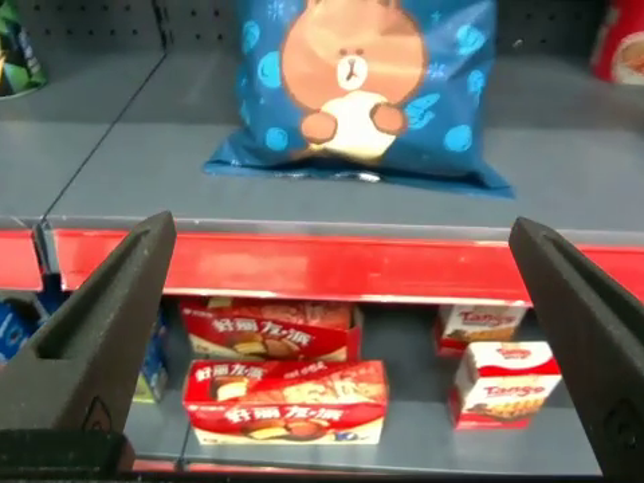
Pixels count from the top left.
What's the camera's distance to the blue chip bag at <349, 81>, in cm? 26.4
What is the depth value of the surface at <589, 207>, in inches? 11.3
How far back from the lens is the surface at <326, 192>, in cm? 30.0
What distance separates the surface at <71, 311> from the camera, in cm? 8.4
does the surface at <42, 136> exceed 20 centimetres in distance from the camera yes
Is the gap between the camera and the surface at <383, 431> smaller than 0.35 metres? no
